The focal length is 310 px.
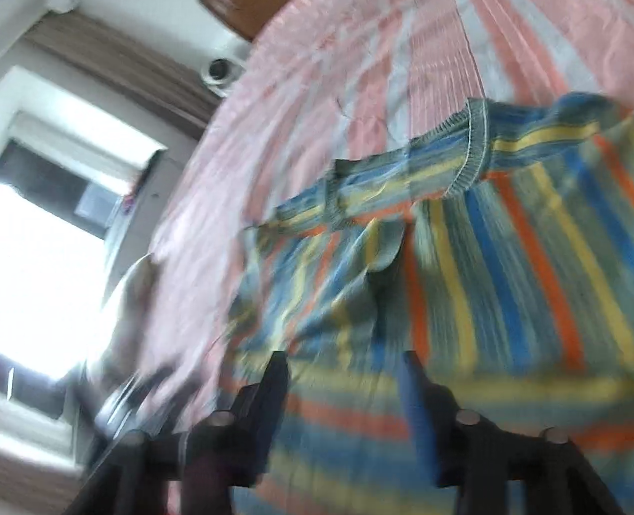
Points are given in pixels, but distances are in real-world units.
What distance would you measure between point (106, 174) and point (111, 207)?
347 millimetres

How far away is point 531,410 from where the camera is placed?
108 millimetres

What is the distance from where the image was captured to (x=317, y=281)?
0.850 ft

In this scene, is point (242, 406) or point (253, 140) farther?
point (253, 140)

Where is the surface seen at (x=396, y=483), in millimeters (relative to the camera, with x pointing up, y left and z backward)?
(-129, -43, -136)

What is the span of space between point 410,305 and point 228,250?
0.988 feet

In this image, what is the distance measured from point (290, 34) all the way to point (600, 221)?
1247 mm

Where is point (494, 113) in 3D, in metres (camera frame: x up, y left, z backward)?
(0.115, -0.134, -0.191)

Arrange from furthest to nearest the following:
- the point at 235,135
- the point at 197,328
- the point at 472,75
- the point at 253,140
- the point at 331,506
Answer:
the point at 235,135
the point at 253,140
the point at 197,328
the point at 472,75
the point at 331,506

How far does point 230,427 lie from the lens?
0.073 metres

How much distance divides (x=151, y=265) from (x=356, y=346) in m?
0.707

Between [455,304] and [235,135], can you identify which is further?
[235,135]

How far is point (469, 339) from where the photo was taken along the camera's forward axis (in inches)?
5.94

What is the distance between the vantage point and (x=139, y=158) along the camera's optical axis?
7.107ft

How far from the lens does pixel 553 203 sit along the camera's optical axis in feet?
0.452

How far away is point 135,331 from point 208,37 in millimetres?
1994

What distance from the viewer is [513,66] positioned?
0.654 feet

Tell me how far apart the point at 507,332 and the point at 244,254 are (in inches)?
12.33

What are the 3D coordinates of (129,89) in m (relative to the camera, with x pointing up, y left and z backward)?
(1.242, 1.382, -1.686)

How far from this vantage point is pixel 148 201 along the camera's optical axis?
190.7cm

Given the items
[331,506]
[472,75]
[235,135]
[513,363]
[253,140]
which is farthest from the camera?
[235,135]

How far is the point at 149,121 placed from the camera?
6.237 feet

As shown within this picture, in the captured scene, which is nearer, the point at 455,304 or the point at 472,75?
the point at 455,304
